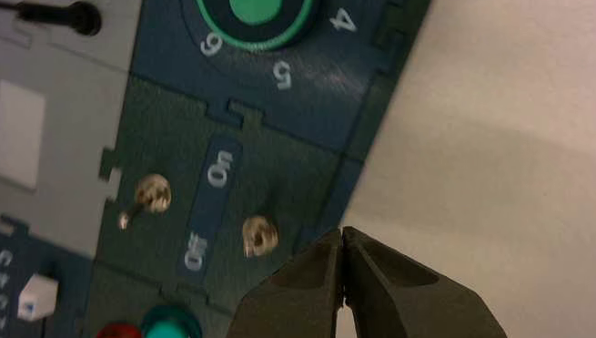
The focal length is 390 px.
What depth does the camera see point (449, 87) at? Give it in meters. 0.151 m
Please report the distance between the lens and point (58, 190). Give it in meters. 0.194 m
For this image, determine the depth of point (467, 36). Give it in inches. 5.7 in
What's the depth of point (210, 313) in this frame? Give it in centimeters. 19.9 cm
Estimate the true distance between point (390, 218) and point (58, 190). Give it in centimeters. 16.0 cm
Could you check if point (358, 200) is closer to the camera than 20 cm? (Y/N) Y
